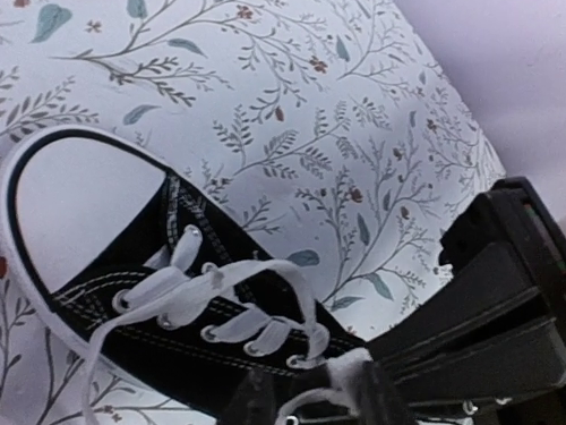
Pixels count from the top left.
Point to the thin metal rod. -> No thin metal rod in view
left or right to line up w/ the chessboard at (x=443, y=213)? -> No chessboard in view
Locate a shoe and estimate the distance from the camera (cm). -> (x=80, y=214), 12 cm
